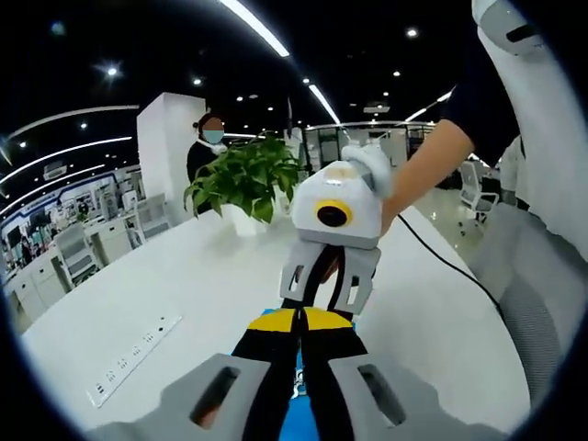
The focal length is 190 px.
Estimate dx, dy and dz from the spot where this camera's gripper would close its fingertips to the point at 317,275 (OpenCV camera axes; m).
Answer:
(0.014, -0.009, 0.056)

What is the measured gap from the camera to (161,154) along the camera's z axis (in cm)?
241.8

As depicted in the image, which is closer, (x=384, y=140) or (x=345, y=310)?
(x=345, y=310)

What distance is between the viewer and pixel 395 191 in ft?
0.707

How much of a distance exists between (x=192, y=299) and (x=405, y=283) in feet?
1.422

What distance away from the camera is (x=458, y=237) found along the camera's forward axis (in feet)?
6.278

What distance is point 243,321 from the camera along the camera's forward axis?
28.8 cm

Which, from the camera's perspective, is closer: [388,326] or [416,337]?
[416,337]

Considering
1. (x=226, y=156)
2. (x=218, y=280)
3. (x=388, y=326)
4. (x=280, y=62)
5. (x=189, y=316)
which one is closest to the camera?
(x=388, y=326)

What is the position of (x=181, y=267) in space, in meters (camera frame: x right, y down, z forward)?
(-0.339, 0.136, 0.481)

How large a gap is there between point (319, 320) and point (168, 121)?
348.1 centimetres

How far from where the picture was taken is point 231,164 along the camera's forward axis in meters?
0.557

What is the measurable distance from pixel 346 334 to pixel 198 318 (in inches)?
12.82

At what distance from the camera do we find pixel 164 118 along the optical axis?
2.238 meters

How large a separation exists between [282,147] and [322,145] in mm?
5251

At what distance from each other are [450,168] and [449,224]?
2.976 metres

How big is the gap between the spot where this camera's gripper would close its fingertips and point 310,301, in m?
0.047

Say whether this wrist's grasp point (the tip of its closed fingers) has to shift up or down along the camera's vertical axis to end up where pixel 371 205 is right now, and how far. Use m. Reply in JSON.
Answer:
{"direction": "up", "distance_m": 0.070}

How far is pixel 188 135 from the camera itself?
276.1 cm

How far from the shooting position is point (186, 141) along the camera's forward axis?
2.722m

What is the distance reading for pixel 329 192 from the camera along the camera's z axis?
136 mm

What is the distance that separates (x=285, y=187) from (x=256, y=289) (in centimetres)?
33.1

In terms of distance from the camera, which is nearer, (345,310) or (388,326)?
(345,310)

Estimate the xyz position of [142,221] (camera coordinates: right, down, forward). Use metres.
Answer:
(-1.942, 0.010, 1.860)

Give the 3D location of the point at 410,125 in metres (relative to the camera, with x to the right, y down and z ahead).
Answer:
(3.433, -2.930, 4.695)

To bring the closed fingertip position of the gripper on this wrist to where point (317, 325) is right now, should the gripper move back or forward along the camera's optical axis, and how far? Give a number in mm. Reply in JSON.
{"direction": "back", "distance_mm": 30}

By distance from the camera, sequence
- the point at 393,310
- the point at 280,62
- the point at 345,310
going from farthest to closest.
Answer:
the point at 280,62, the point at 393,310, the point at 345,310
